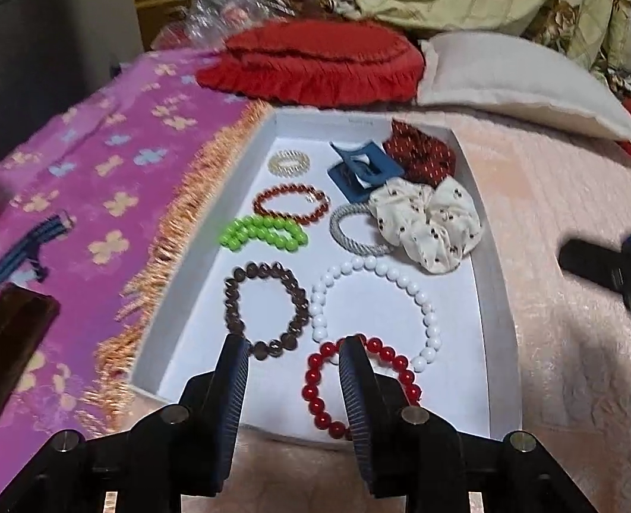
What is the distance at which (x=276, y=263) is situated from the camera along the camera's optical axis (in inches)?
10.16

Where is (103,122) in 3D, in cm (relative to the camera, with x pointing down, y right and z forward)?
(-22.1, -34.0, 49.3)

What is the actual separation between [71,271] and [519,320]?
0.37 metres

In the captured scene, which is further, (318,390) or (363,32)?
(363,32)

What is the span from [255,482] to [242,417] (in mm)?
39

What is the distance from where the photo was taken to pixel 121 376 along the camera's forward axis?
0.658 feet

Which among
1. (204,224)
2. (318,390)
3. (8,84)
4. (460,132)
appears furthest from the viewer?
(8,84)

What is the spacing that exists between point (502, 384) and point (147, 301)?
0.25m

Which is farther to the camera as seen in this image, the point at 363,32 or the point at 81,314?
the point at 363,32

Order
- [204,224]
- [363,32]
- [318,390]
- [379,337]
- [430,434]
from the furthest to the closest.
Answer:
1. [363,32]
2. [204,224]
3. [379,337]
4. [318,390]
5. [430,434]

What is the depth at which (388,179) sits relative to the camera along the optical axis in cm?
30.8

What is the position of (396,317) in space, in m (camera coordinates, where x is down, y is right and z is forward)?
(0.040, 0.054, 0.238)

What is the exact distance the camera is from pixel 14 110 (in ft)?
2.75

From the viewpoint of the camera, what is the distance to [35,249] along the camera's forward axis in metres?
0.28

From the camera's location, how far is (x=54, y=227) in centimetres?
29.8

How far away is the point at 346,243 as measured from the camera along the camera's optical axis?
0.28 m

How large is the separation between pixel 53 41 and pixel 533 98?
57.77 inches

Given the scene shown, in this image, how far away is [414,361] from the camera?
0.692ft

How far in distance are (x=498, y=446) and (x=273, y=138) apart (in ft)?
1.29

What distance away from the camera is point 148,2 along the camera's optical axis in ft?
3.42

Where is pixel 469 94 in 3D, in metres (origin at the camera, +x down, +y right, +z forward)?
(-0.233, 0.226, 0.461)

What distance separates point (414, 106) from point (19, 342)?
557mm

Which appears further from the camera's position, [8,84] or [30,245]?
[8,84]
